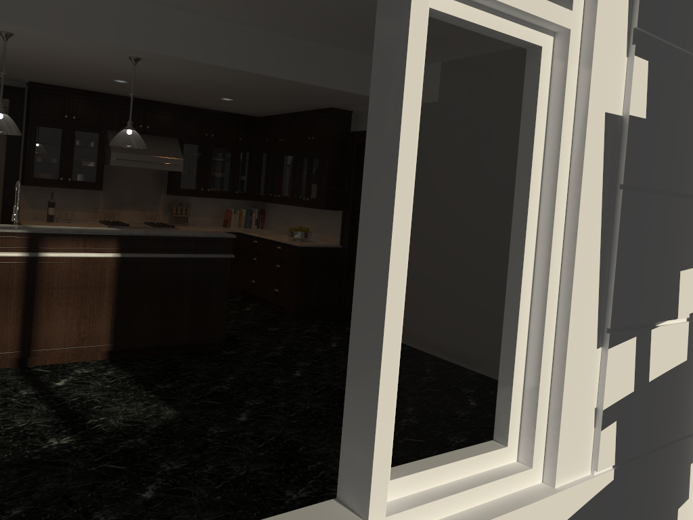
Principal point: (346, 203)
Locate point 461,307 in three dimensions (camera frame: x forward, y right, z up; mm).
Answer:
(5775, 1109, -1000)

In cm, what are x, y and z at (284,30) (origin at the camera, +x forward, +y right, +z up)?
(547, -57, 158)

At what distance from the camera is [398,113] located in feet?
5.42

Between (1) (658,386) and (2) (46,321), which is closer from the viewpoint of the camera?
(1) (658,386)

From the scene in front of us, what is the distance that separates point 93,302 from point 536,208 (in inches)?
156

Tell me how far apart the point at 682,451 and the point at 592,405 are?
0.82 metres

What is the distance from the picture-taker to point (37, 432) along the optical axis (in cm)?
354

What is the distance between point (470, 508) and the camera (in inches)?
75.2

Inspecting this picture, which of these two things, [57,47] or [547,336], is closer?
[547,336]

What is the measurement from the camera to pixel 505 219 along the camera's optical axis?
17.7 feet

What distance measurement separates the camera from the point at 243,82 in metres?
6.06

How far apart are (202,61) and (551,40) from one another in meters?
3.72

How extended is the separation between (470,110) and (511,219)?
1.19m

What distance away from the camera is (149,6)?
4.91m

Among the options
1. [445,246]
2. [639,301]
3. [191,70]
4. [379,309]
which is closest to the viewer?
[379,309]

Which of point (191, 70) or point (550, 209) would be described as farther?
point (191, 70)

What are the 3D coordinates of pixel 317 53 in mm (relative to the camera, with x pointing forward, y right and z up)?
(5851, -288, 1465)

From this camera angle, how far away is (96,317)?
490cm

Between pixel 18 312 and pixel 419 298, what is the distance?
369 centimetres

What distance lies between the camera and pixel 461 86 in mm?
5948

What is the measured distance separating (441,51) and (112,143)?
3.14m

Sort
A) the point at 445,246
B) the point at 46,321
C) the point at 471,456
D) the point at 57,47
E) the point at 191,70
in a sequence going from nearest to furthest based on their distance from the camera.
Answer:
the point at 471,456, the point at 46,321, the point at 57,47, the point at 191,70, the point at 445,246

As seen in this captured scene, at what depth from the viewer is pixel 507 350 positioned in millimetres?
2134
